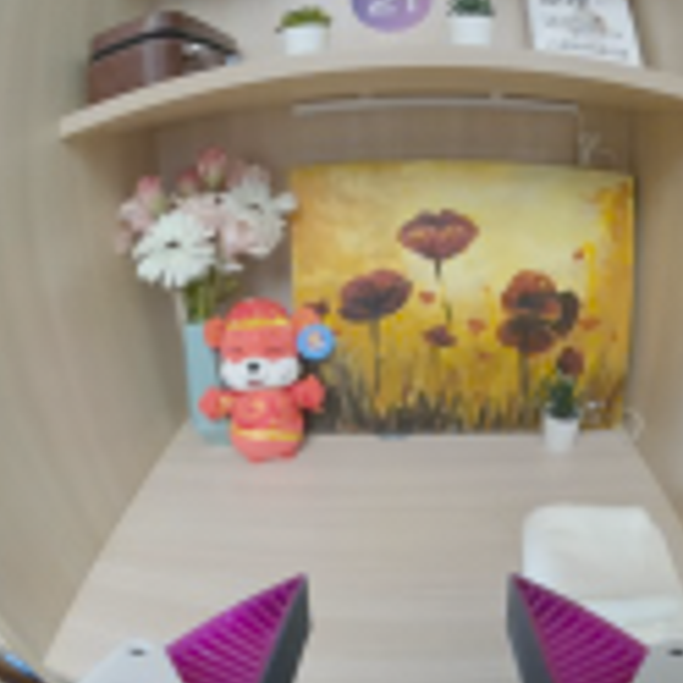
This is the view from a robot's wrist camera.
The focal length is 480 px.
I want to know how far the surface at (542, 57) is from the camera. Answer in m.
about 0.368 m
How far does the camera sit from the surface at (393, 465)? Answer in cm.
about 64.5 cm
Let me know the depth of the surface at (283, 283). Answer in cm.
about 72.8 cm
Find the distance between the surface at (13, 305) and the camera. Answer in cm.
about 41.6 cm
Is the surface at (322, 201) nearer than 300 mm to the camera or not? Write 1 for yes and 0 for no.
0
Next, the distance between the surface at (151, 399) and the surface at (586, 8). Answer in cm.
about 85.1 cm
